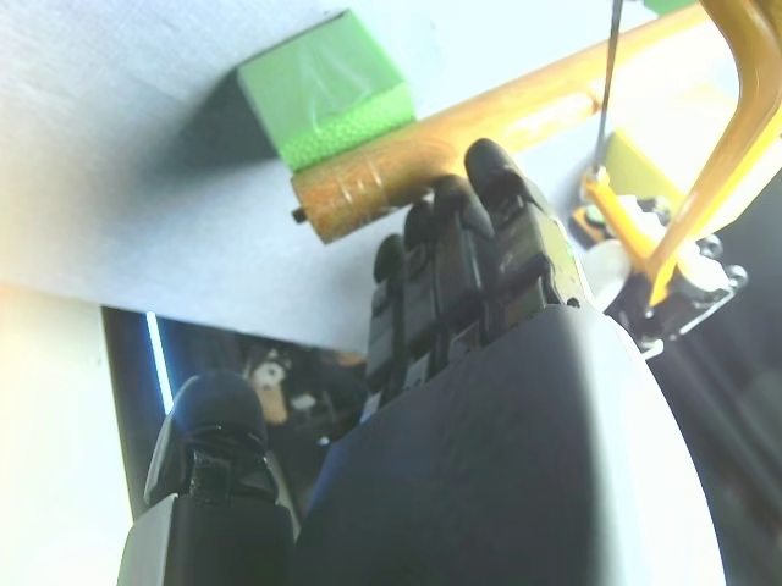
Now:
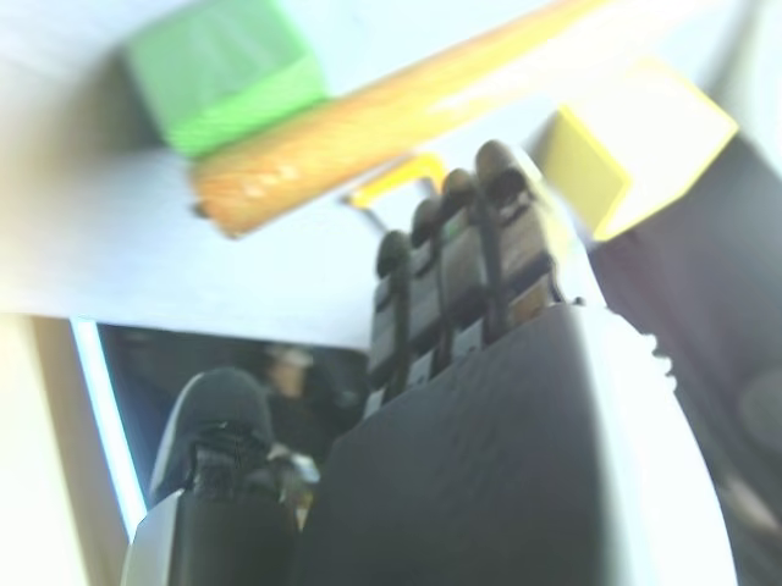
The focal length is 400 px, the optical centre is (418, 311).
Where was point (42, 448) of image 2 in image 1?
[106, 437]
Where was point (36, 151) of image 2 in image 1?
[150, 161]
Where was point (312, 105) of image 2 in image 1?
[402, 125]
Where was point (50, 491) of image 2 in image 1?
[111, 478]
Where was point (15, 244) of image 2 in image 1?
[119, 243]
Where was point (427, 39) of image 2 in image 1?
[495, 66]
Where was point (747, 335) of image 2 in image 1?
out of view
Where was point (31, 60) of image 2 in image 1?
[159, 82]
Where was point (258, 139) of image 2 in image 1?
[354, 154]
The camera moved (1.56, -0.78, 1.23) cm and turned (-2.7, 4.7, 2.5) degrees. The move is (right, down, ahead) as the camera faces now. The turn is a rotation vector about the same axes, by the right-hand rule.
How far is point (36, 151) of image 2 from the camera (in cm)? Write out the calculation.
Same point in image 1: (150, 161)
Lens distortion: too large to triangulate
Depth ~ 17.6 cm
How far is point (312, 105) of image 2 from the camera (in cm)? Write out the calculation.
Same point in image 1: (402, 125)
Lens distortion: small
Without the rotation = (402, 125) rotated by (2.7, -4.7, -2.5) degrees = (359, 102)
Disparity in x = 359 - 312 = 47 px
Pixels from centre = 359 - 418 = -59 px
Depth = (focal length * move right - pixels from centre * move ahead) / disparity = (400 * 1.56 - (-59) * 1.23) / 47 = (624 - (-72.57)) / 47 = 696.57 / 47 = 14.8 cm
